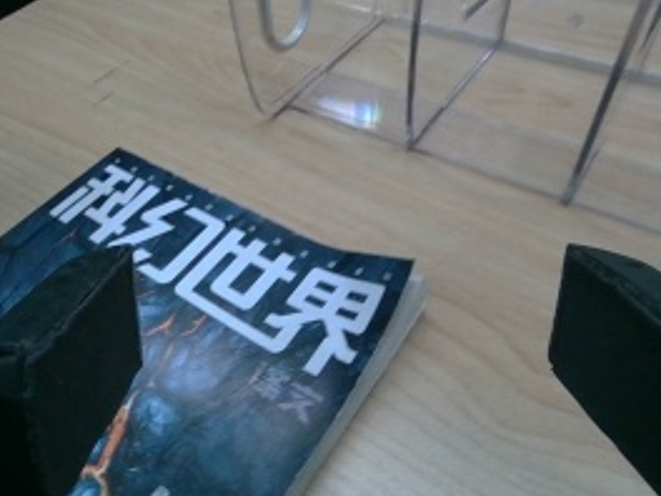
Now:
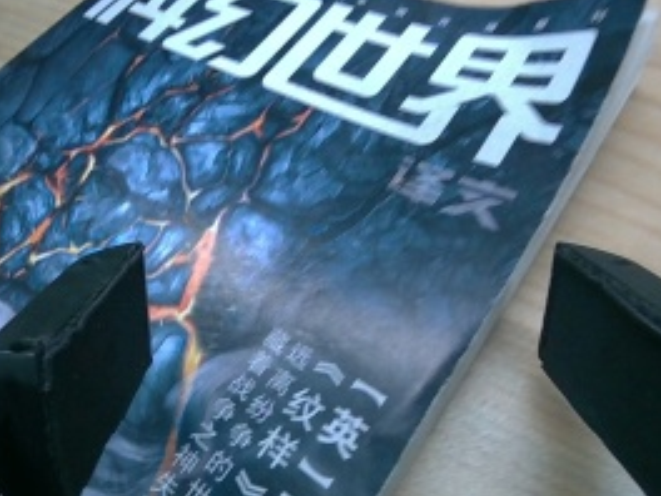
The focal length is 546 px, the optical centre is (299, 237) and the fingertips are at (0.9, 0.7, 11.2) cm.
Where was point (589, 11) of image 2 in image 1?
[383, 271]
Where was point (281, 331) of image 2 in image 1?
[163, 489]
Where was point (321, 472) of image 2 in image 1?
out of view
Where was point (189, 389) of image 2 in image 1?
out of view
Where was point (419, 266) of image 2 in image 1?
[257, 446]
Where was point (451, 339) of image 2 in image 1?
out of view
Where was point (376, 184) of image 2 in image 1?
[240, 380]
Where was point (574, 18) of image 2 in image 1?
[375, 274]
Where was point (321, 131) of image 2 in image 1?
[210, 334]
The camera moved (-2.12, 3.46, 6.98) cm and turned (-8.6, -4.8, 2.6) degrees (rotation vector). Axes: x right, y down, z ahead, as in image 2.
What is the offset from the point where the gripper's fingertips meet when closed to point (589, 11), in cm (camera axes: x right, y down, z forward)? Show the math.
Same point in image 1: (383, 271)
Lens distortion: small
Corrected for the turn = (383, 271) rotated by (8.6, 4.8, -2.6) degrees = (430, 184)
Parallax in y = 184 - 11 = 173 px
Pixels from centre = 184 - 237 = -53 px
Depth = (focal length × move down - pixels from centre × move ahead) / parallax = (546 × 3.46 - (-53) × 6.98) / 173 = (1889.16 - (-369.94)) / 173 = 2259.1 / 173 = 13.1 cm
Right of the camera = (x - centre x) × depth / focal length = (589 - 299) × 13.1 / 546 = 7.0 cm
Down from the camera = (y - centre y) × depth / focal length = (11 - 237) × 13.1 / 546 = -5.4 cm
Offset = (right, down, depth) - fingertips = (7.0, -5.4, 13.1) - (0.9, 0.7, 11.2) = (6.1, -6.1, 1.9) cm
Would closing now pinch that exact spot? no
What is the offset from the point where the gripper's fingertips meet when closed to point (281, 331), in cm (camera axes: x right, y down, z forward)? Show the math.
Same point in image 1: (163, 489)
Lens distortion: small
Corrected for the turn = (163, 489) rotated by (8.6, 4.8, -2.6) degrees = (226, 397)
Parallax in y = 397 - 331 = 66 px
Pixels from centre = 397 - 237 = 160 px
Depth = (focal length × move down - pixels from centre × move ahead) / parallax = (546 × 3.46 - 160 × 6.98) / 66 = (1889.16 - 1116.8) / 66 = 772.36 / 66 = 11.7 cm
Right of the camera = (x - centre x) × depth / focal length = (281 - 299) × 11.7 / 546 = -0.4 cm
Down from the camera = (y - centre y) × depth / focal length = (331 - 237) × 11.7 / 546 = 2.0 cm
Offset = (right, down, depth) - fingertips = (-0.4, 2.0, 11.7) - (0.9, 0.7, 11.2) = (-1.3, 1.3, 0.5) cm
Would closing now pinch that exact spot? maybe
